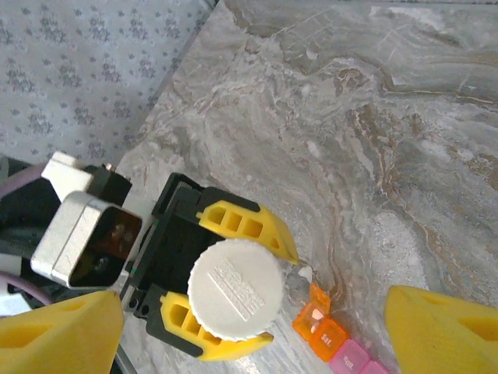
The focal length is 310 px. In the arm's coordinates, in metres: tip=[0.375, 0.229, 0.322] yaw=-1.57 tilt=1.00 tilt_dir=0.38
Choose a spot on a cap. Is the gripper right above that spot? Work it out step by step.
Cap: pixel (236, 282)
Where the gripper would land: (391, 322)
Error right in the image ~ -0.021 m
Error up in the image ~ 0.011 m
Image right, in the arm's axes = (cos(yaw), sin(yaw)) = (cos(-1.57), sin(-1.57)) = (0.001, -1.000)
Image up, in the arm's axes = (-sin(yaw), cos(yaw)) = (1.000, 0.001)
Move = error right * image right + error up * image up = -0.021 * (0.001, -1.000) + 0.011 * (1.000, 0.001) = (0.011, 0.021) m
New position = tip + move = (0.375, 0.229) + (0.011, 0.021) = (0.386, 0.250) m
Length of the move = sqrt(0.011**2 + 0.021**2) = 0.024 m
Lined up (within 0.02 m)? 0.024 >= 0.02, so no
